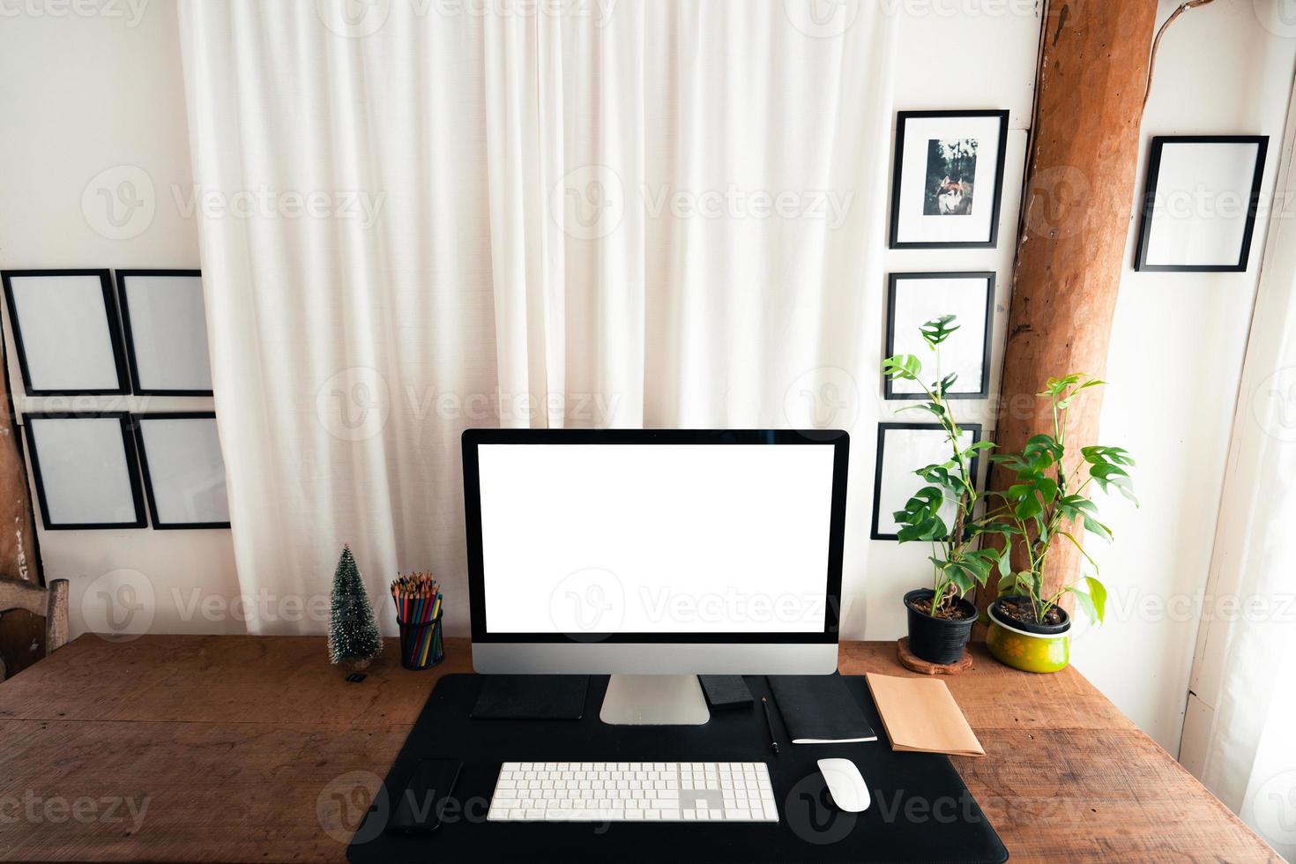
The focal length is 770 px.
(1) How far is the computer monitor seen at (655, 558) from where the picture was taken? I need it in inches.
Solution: 50.6 in.
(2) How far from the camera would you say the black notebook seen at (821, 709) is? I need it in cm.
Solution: 130.7 cm.
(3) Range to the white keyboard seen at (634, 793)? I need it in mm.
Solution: 1123 mm.
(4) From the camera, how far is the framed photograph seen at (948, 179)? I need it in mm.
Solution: 1496 mm.
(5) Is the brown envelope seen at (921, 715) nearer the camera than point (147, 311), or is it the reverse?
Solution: The brown envelope seen at (921, 715).
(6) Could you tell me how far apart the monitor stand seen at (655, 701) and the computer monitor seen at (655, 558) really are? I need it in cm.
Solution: 25.9 cm.
